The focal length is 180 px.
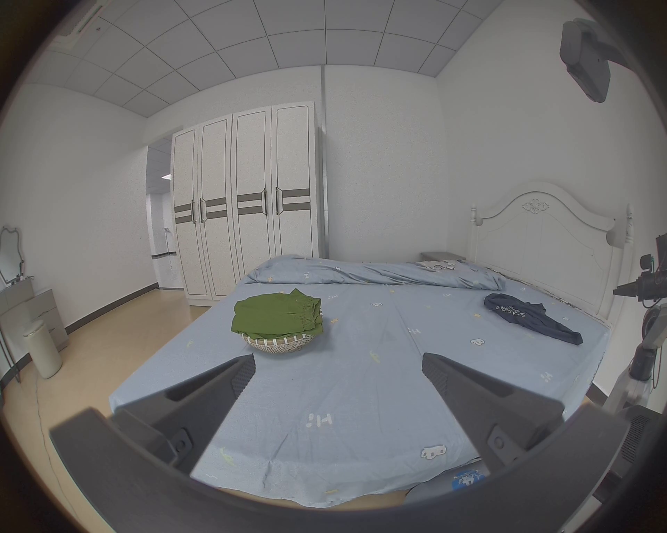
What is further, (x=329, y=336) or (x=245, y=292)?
(x=245, y=292)

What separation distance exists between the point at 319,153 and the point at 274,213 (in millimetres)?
929

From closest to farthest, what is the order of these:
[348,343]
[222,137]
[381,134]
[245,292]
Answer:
[348,343]
[245,292]
[222,137]
[381,134]

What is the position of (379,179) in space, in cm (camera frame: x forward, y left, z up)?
(194.0, -53.6, 101.2)

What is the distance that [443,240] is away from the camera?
208.9 cm

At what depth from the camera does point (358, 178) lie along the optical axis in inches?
76.43

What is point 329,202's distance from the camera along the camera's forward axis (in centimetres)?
200.8

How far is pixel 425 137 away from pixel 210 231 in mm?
2666

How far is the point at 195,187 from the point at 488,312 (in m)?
2.43

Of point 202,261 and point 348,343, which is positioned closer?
point 348,343

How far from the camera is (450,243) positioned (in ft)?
6.64

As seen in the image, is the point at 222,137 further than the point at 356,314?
Yes

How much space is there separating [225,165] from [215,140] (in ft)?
1.03

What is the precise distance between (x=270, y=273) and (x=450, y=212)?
2156 millimetres

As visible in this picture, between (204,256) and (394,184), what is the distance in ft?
7.37

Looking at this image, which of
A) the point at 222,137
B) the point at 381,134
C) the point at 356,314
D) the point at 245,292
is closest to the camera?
the point at 356,314

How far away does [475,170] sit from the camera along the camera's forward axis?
1378 mm

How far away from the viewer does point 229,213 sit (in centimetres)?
151.5

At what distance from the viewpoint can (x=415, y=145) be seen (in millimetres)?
1818

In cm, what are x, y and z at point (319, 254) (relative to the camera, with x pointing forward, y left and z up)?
(164.1, 13.1, 11.3)

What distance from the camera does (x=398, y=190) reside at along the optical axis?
1965 millimetres

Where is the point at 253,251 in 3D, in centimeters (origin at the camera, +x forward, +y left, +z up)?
(160.6, 74.7, 14.9)

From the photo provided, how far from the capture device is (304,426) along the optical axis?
27.7 cm
